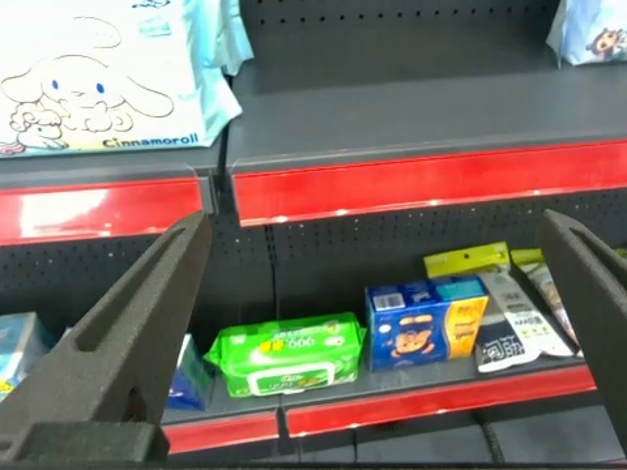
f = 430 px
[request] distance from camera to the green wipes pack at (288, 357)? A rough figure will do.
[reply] Approx. 57cm.
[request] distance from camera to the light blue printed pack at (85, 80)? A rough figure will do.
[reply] Approx. 30cm.
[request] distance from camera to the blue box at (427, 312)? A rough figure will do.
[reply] Approx. 57cm.
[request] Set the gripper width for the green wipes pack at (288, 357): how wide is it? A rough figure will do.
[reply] Approx. 10cm.
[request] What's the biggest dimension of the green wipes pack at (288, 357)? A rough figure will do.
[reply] Approx. 19cm.
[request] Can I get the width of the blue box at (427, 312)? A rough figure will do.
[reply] Approx. 16cm.
